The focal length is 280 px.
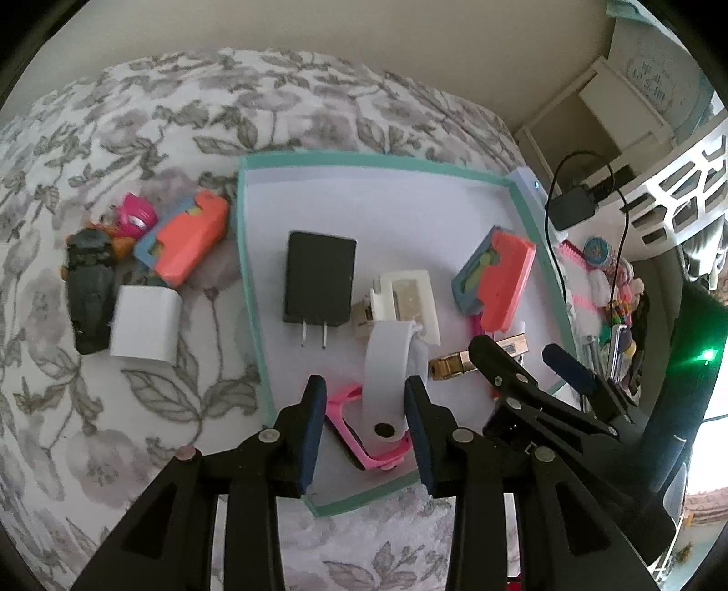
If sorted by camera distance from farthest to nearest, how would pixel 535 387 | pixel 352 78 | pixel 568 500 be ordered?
pixel 352 78
pixel 535 387
pixel 568 500

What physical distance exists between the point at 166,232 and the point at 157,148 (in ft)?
0.388

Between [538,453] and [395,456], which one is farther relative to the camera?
[395,456]

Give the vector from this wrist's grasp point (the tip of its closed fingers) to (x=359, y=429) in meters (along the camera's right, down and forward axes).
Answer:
(-0.002, 0.040, 0.039)

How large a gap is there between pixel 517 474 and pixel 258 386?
0.475 feet

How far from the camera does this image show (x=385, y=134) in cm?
24.1

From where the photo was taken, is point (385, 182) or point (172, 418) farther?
point (385, 182)

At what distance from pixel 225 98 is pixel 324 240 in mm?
216

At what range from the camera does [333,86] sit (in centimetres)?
25.1

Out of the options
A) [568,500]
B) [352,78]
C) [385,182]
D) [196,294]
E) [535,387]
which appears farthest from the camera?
[352,78]

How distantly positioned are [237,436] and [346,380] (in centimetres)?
7.8

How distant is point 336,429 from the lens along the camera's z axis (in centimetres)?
16.4

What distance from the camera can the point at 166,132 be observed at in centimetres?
16.8

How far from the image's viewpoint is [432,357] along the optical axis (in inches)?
7.94

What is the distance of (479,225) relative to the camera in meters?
0.260

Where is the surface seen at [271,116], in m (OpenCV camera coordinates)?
(-0.084, -0.180, 0.200)

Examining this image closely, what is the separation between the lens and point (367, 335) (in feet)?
0.588

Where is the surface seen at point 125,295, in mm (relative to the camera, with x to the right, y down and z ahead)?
(-133, -9, 115)

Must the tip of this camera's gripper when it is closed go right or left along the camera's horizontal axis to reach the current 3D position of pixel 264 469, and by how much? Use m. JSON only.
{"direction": "left", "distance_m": 0.026}

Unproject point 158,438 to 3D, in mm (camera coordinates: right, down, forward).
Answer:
(-126, 78, 126)

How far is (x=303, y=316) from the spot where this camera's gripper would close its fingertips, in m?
0.050

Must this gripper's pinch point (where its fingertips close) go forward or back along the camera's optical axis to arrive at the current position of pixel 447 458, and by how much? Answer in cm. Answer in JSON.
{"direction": "back", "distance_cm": 6.0}

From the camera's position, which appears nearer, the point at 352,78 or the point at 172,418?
the point at 172,418

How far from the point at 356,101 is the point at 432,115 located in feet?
0.367

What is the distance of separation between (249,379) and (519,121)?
665mm

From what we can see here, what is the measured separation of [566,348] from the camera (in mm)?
247

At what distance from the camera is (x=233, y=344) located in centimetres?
15.9
